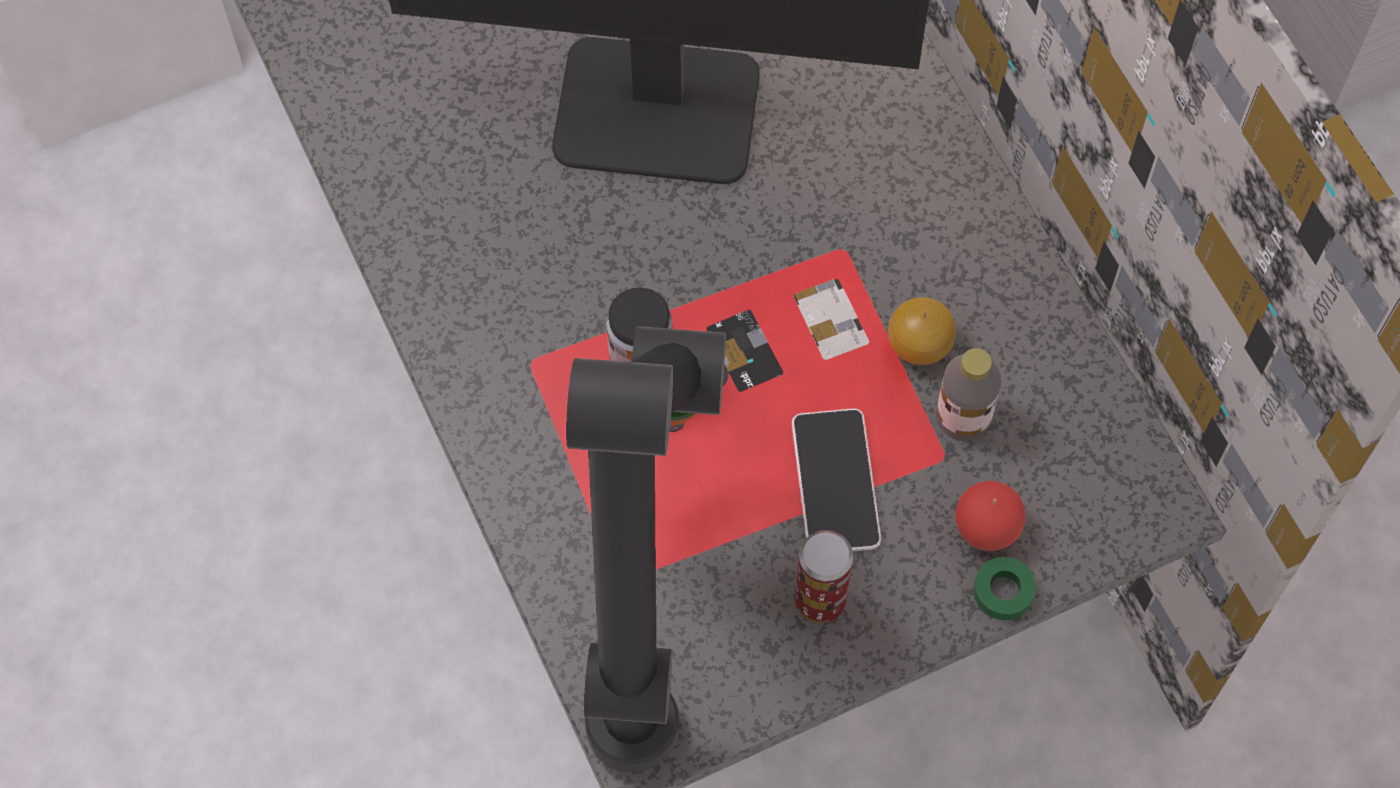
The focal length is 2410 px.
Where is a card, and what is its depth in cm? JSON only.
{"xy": [831, 319], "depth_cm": 261.6}
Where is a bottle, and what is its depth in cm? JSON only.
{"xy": [968, 395], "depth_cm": 246.7}
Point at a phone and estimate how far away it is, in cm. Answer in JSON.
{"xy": [836, 476], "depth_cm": 253.1}
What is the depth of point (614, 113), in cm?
271.5
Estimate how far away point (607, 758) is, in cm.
238.2
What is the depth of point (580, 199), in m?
2.680
